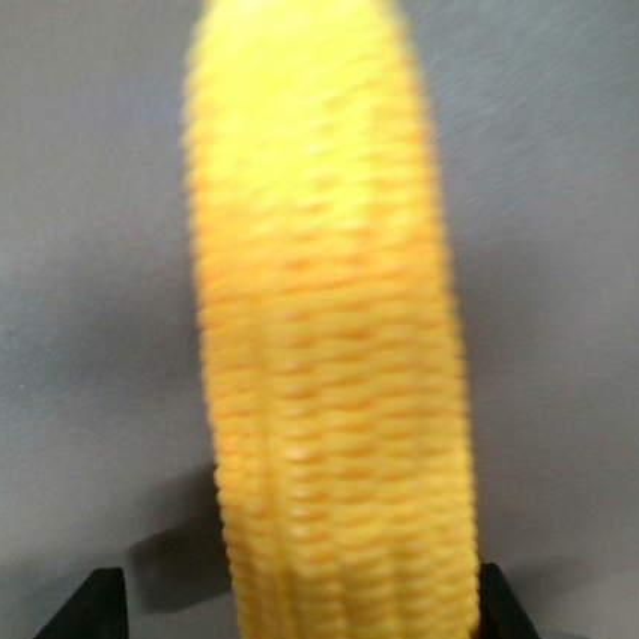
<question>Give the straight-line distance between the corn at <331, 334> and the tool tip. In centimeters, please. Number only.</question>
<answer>8.9</answer>
